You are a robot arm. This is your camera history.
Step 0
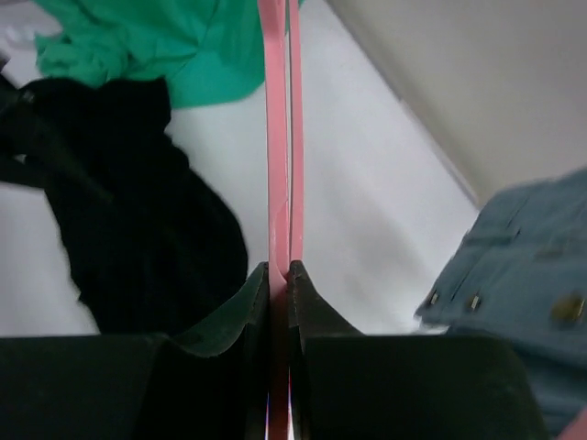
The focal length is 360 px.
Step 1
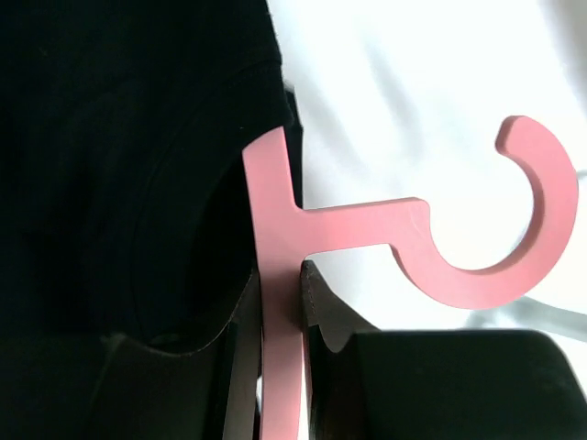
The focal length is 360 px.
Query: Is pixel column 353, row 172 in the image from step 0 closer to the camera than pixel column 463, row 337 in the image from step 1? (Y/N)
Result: N.
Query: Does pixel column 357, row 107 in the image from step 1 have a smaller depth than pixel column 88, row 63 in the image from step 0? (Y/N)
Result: Y.
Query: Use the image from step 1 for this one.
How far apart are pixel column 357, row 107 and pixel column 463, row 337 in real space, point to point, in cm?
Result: ~28.4 centimetres.
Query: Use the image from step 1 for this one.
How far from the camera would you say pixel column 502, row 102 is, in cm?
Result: ~35.8 centimetres.
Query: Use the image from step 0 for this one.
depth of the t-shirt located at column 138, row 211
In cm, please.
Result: ~46.7 centimetres.
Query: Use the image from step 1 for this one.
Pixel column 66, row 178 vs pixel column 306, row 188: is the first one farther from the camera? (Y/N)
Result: N.
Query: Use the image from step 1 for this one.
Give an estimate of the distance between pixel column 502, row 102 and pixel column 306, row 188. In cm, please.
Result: ~23.4 centimetres.
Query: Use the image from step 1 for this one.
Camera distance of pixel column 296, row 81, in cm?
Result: ~27.4 centimetres.
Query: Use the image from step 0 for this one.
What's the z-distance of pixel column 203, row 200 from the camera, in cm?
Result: ~49.5 centimetres.
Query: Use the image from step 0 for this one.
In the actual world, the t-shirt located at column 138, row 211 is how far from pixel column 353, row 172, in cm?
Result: ~33.4 centimetres.
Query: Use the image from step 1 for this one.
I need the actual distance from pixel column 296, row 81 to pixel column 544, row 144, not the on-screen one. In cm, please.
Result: ~17.8 centimetres.
